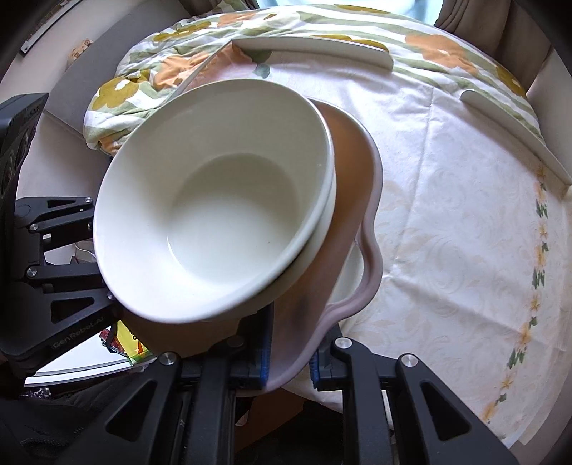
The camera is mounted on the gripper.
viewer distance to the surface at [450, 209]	16.9 cm.
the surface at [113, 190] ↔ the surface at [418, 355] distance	25.2 cm.
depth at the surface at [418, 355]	15.0 cm.
